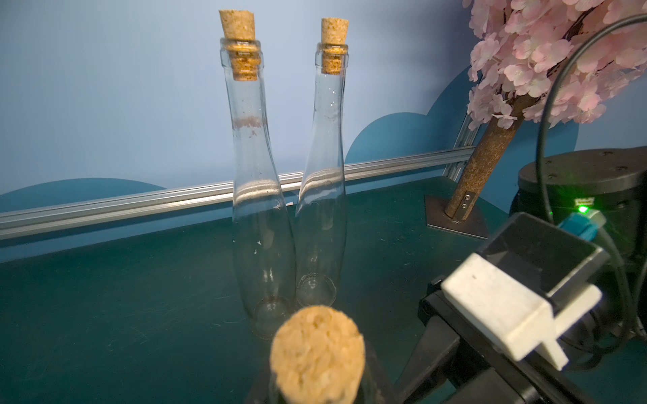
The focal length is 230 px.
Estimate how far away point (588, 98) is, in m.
0.35
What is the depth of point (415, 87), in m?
0.56
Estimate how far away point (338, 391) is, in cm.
6.6
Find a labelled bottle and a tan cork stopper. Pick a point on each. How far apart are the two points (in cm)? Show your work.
Labelled bottle: pixel (264, 241), depth ≈ 21.9 cm
Tan cork stopper: pixel (317, 354), depth ≈ 7.1 cm
Offset in the image plane ≈ 5.6 cm
Depth offset = 21.9 − 7.1 = 14.8 cm
Distance = √(offset in the image plane² + depth offset²) = √(5.6² + 14.8²) = 15.8 cm
